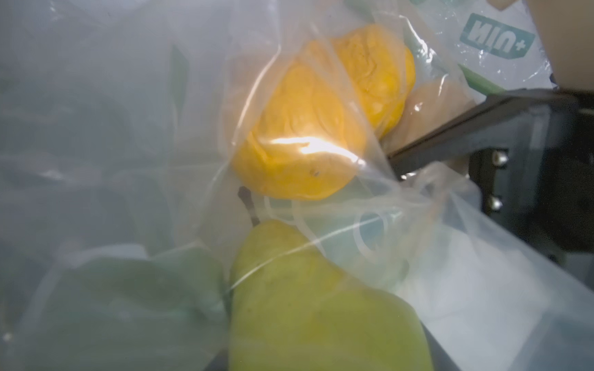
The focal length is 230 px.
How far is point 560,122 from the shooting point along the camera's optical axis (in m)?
0.089

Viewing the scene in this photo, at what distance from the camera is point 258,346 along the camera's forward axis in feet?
0.219

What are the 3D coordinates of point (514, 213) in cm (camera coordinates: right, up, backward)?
(10.8, -1.3, -10.8)

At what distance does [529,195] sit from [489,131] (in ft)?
0.117

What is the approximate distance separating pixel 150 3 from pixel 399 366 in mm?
198

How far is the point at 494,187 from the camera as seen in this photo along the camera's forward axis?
106 millimetres

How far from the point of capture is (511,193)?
0.105 metres

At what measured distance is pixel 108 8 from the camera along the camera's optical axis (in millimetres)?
136

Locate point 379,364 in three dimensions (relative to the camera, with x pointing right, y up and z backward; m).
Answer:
(0.022, -0.044, -0.059)

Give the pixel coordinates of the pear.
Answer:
(318, 310)

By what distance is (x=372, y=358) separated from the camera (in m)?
0.060

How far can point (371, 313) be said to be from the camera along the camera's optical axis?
0.070 m

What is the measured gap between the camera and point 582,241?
0.088 metres
